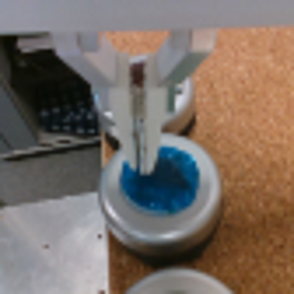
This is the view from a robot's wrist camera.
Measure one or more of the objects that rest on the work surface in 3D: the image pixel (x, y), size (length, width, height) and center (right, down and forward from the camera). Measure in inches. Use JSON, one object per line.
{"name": "round silver metal container", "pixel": [138, 229], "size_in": [2.6, 2.3, 1.7], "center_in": [0.4, 1.3, 8.2]}

